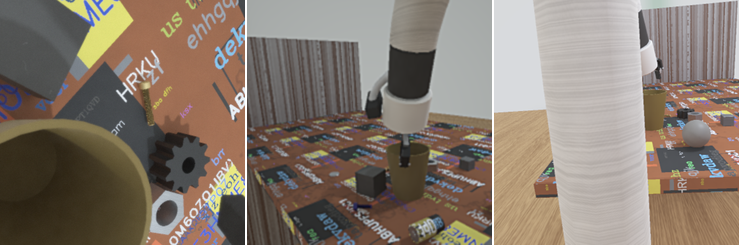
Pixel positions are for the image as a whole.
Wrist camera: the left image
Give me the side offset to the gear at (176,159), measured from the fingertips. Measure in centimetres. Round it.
Approximately 8 cm to the right.
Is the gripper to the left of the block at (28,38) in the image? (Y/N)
N.
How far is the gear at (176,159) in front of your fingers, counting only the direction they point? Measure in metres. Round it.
0.12 m or so.
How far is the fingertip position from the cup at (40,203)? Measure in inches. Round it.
That's about 4 in.
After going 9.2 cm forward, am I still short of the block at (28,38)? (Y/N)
N.
